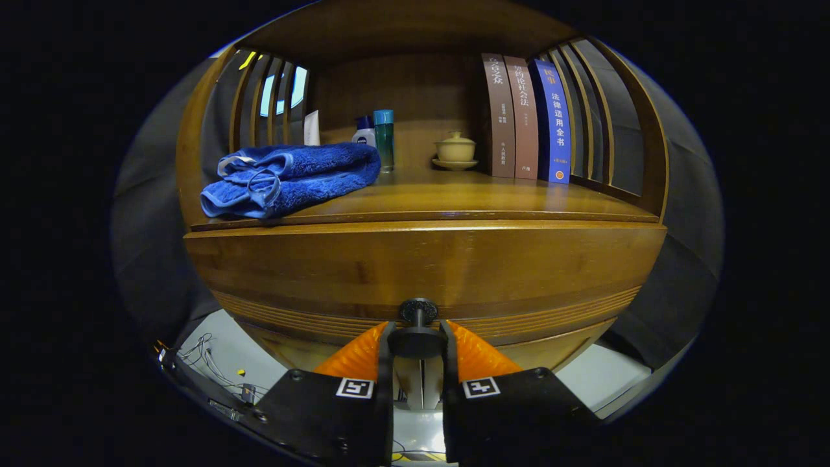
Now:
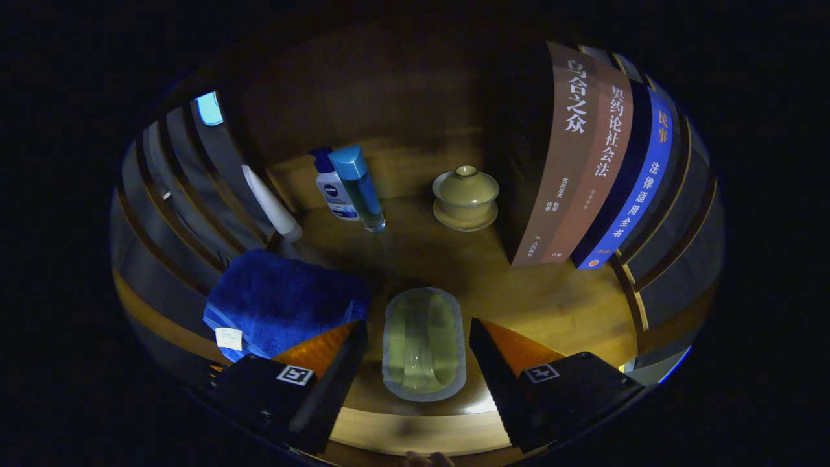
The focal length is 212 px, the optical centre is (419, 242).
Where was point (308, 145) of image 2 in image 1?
[353, 121]
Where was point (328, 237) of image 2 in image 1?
hidden
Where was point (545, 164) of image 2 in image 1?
[490, 98]
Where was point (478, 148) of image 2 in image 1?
[465, 133]
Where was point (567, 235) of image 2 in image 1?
[524, 147]
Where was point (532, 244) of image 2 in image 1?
[501, 151]
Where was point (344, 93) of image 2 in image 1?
[387, 93]
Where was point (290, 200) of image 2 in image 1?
hidden
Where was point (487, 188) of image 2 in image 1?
[469, 140]
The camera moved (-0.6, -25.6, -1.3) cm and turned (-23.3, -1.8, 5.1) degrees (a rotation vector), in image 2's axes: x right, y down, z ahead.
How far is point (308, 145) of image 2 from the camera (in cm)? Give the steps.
In image 1: (353, 121)
Lens distortion: too large to triangulate
Depth by eye: about 24.8 cm
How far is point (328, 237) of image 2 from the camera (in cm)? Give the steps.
In image 1: hidden, so can't triangulate
Depth by eye: about 30.4 cm
